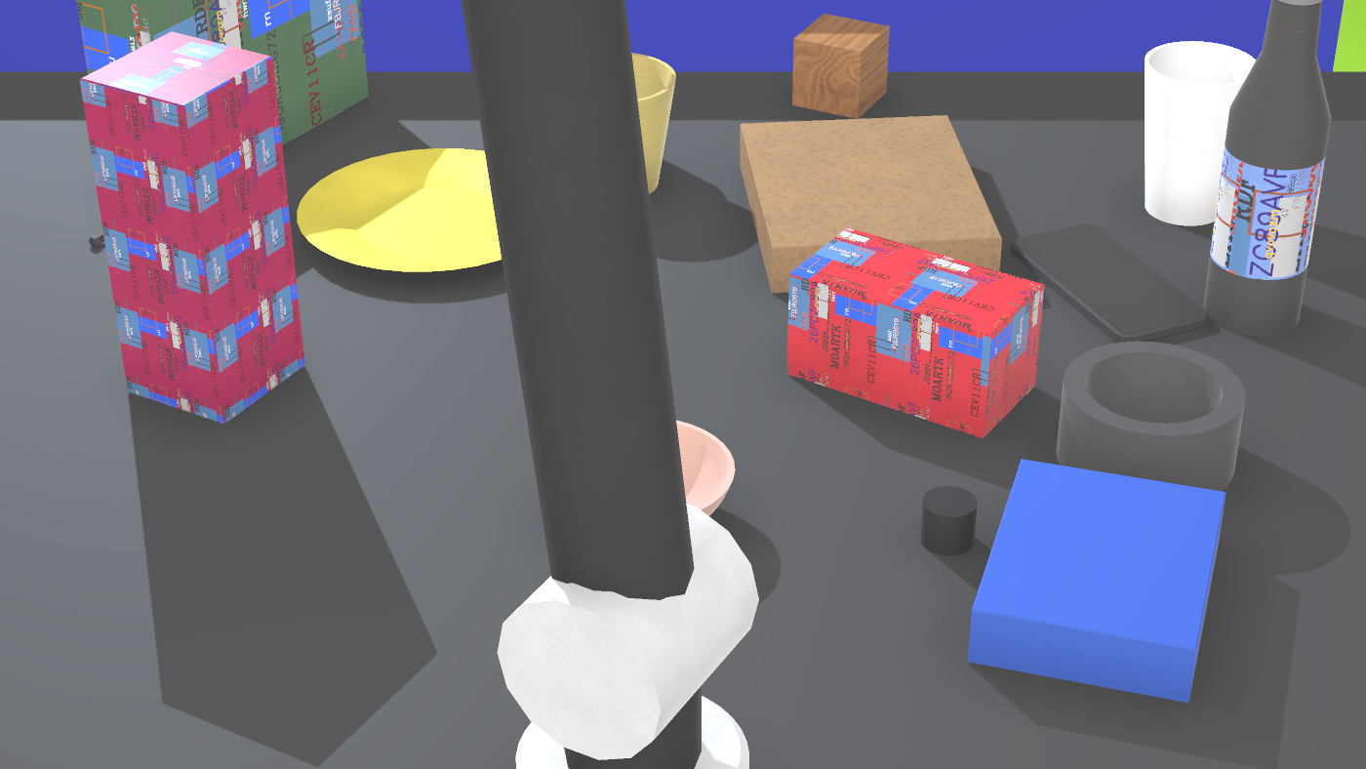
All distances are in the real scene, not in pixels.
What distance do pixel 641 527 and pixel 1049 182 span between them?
74.3cm

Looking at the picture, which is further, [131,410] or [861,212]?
[861,212]

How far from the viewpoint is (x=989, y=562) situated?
3.822ft

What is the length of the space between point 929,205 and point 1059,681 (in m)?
0.454

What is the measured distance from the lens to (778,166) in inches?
61.16

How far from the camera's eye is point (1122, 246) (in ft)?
4.948

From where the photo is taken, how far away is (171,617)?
46.61 inches

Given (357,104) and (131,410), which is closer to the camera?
(131,410)

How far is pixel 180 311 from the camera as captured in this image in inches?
51.68

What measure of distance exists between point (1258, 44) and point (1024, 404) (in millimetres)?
695

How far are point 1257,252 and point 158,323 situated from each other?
66.1 cm

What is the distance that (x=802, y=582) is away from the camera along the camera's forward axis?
47.56 inches

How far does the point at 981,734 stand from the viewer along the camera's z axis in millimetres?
1103

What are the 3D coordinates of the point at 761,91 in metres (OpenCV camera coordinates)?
(0.060, -0.224, 1.739)

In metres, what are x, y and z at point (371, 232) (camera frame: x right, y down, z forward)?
(-0.210, -0.102, 1.537)

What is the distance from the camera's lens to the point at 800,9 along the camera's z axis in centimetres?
190.5

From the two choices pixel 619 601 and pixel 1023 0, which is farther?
pixel 1023 0
